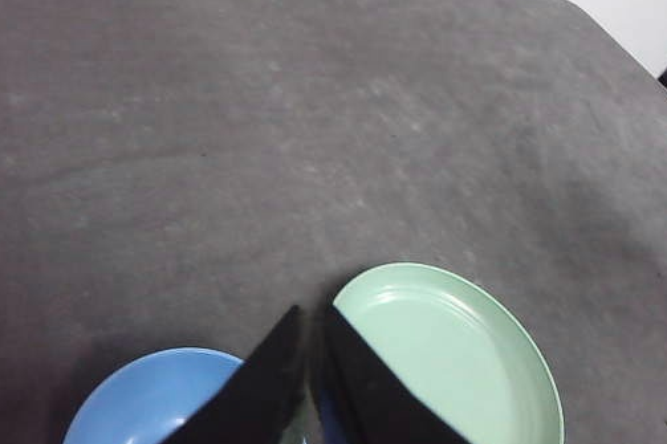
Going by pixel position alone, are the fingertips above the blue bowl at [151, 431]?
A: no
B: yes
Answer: B
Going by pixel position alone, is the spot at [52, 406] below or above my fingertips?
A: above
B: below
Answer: B
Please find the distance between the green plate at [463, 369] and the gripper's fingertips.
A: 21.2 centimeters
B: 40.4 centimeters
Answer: B
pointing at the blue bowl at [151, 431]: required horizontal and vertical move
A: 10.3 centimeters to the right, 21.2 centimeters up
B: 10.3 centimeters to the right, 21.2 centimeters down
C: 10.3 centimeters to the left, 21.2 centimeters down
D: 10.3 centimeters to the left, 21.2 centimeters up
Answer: C
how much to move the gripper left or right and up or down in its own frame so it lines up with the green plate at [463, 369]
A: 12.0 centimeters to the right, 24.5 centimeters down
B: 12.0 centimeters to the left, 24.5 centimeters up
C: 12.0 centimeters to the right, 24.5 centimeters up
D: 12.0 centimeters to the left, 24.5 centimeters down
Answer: A
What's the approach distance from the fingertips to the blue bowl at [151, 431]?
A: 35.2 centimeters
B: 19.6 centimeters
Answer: B
